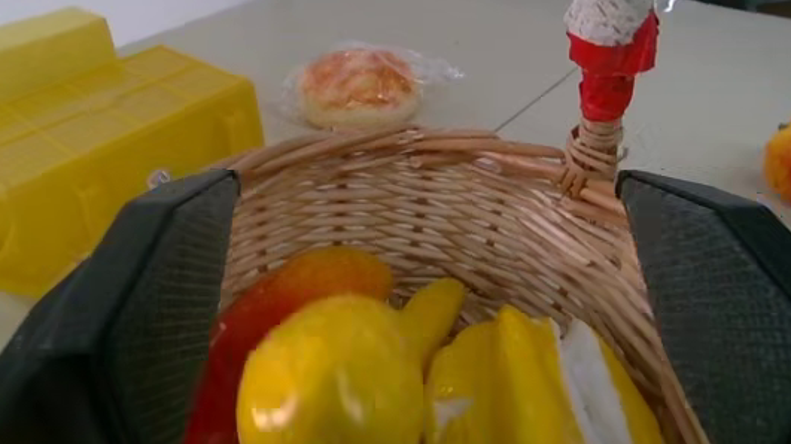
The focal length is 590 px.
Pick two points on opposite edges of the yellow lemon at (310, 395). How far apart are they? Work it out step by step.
Real size: about 5.4 cm
Edge pixels: (238, 392), (422, 401)
Size in pixels = sqrt((422 - 238)^2 + (401 - 392)^2) = 184 px
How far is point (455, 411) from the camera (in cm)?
18.2
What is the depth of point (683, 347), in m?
0.081
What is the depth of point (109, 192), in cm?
29.9
